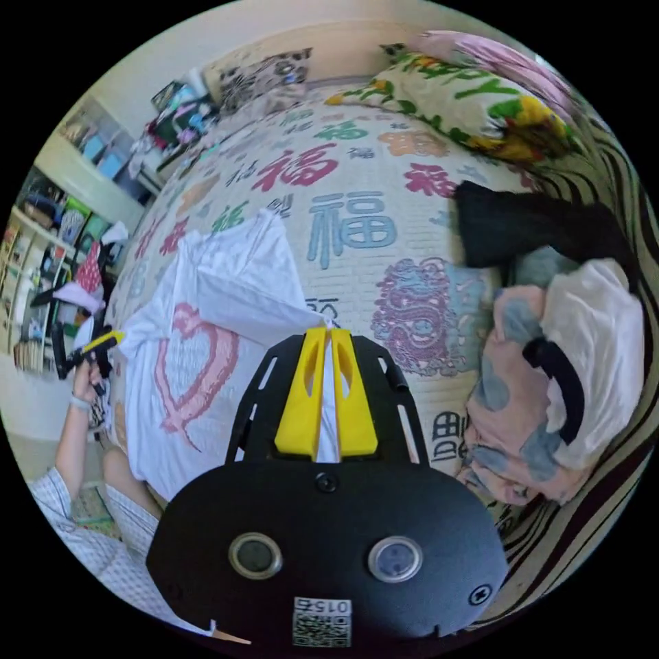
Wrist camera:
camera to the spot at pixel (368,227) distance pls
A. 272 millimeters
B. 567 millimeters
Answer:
A.
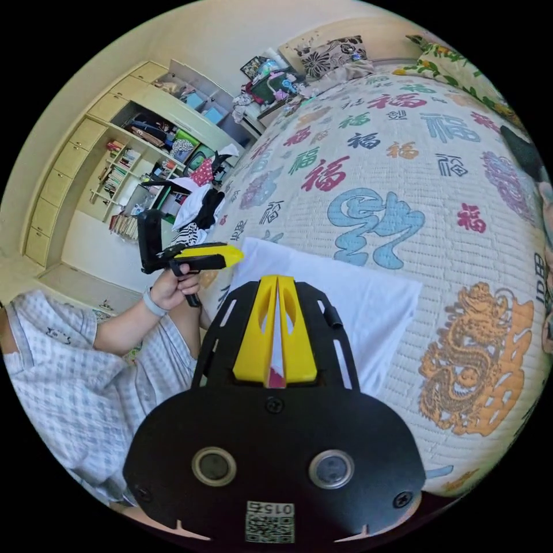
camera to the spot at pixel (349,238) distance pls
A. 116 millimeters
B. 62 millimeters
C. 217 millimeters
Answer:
C.
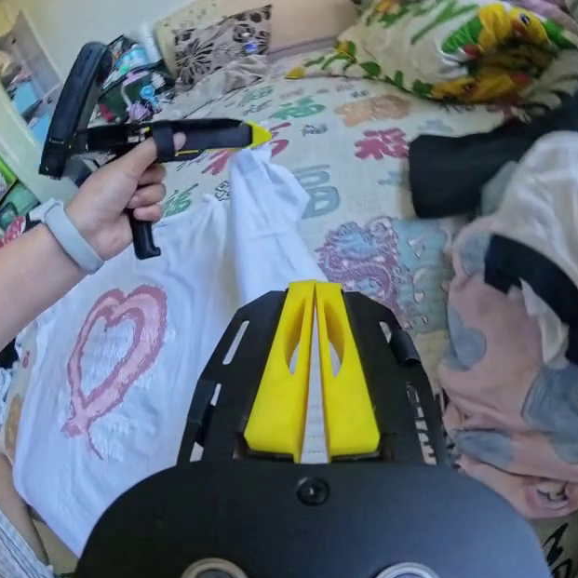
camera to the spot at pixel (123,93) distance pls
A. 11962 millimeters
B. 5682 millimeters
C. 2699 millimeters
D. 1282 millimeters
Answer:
D.
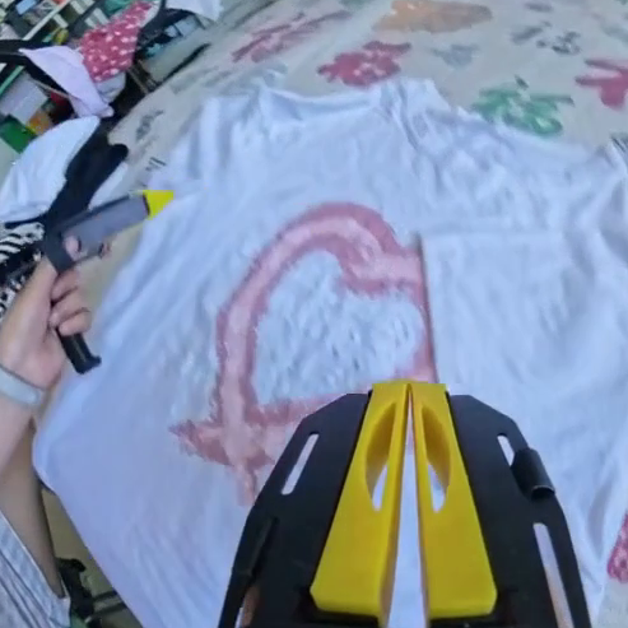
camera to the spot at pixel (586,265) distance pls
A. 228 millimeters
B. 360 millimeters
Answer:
A.
